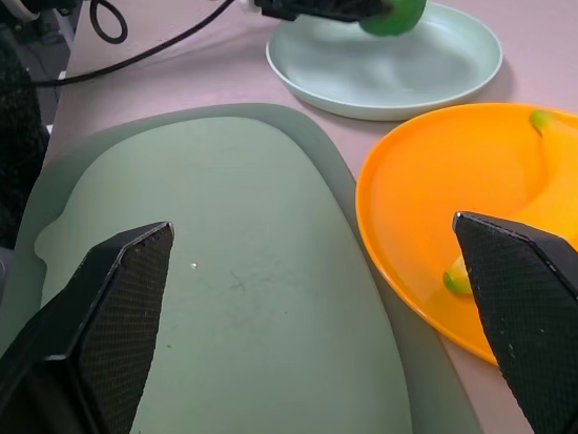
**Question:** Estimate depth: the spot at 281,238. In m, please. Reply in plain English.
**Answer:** Relative to the camera, the spot at 281,238 sits at a depth of 0.242 m.

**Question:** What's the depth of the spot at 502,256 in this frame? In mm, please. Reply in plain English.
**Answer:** Seen from the camera, the spot at 502,256 lies at a depth of 83 mm.

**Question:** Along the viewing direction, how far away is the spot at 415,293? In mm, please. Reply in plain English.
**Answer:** The spot at 415,293 has a depth from the camera of 206 mm.

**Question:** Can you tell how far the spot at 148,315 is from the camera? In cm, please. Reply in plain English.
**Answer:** Relative to the camera, the spot at 148,315 sits at a depth of 8.2 cm.

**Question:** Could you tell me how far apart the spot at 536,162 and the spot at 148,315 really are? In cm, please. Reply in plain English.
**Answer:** From the spot at 536,162 to the spot at 148,315 it is 27.1 cm.

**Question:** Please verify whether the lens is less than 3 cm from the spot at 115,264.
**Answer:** nope

